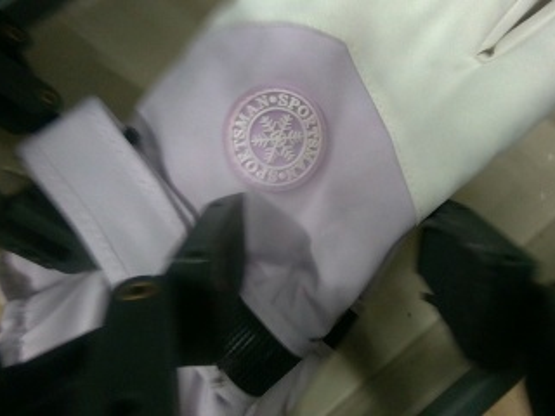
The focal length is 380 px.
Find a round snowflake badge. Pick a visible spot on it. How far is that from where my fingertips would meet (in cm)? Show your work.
Where the fingertips would meet: at (325, 229), depth ≈ 11.2 cm
Round snowflake badge: at (276, 136), depth ≈ 9.4 cm
Ahead = object depth − fingertip depth = 9.4 − 11.2 = -1.8 cm
Right of the fingertips ≈ -1.4 cm
Down from the fingertips ≈ -2.4 cm
Distance = √(ahead² + right² + down²) = √((-1.8)² + (-1.4)² + (-2.4)²) = 3.3 cm
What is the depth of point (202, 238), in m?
0.077
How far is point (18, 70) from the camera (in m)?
0.120
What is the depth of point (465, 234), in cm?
8.0
